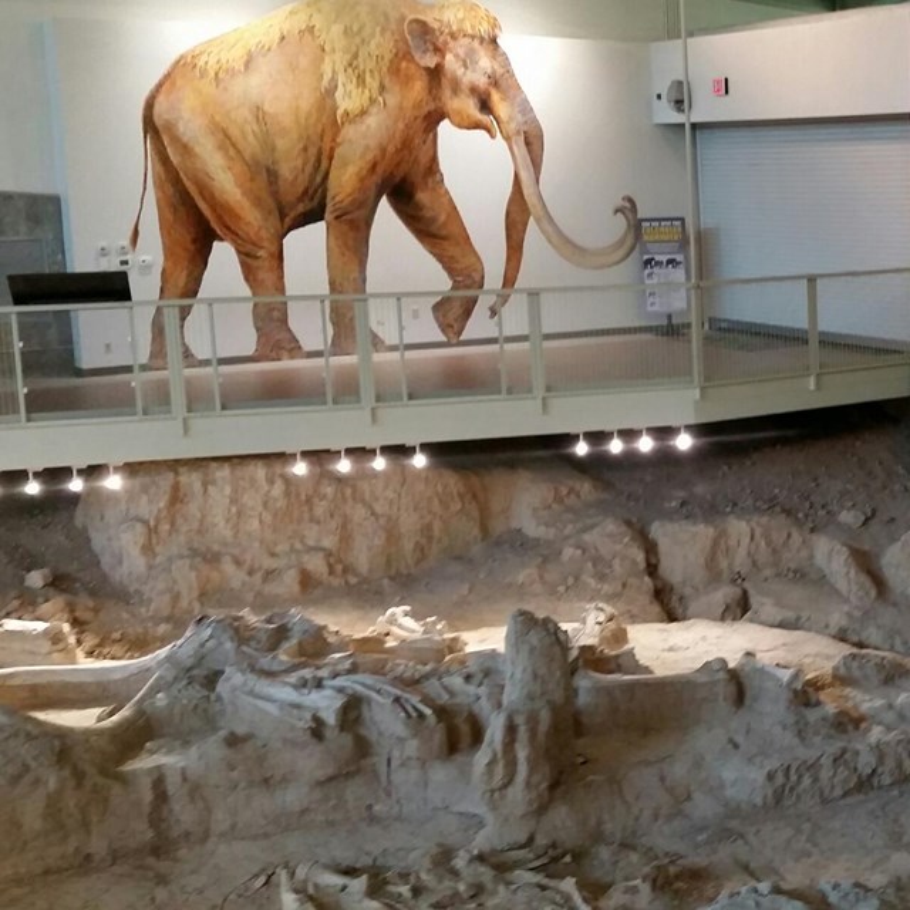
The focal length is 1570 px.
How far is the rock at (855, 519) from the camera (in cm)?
1714.1
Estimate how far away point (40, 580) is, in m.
16.875
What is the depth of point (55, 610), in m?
16.391
